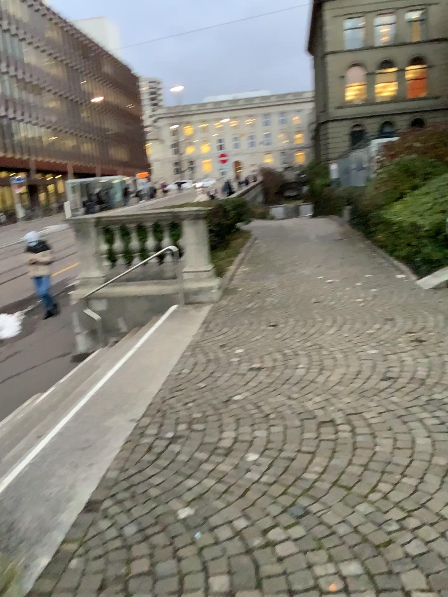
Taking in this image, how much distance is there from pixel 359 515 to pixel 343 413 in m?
1.12

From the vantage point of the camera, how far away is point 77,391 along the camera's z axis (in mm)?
4402

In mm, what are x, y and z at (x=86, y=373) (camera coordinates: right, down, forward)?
(-1350, 803, 4875)

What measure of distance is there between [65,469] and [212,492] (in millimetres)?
995

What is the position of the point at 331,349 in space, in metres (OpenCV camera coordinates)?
(1.05, 0.56, 4.77)

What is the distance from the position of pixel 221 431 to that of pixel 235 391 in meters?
0.66

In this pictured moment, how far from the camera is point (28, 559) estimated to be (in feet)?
7.29

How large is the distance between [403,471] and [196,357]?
2539 mm

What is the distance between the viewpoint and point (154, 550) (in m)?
2.28

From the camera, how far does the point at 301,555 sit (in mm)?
2133

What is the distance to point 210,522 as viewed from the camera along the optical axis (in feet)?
7.98

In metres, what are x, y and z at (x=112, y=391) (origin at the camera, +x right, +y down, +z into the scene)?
(-0.95, 0.86, 4.24)

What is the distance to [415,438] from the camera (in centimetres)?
302

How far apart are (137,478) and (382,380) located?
2.12 meters

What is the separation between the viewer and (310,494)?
2547 mm

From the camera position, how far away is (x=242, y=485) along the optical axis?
272cm

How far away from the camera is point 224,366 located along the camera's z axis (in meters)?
4.57
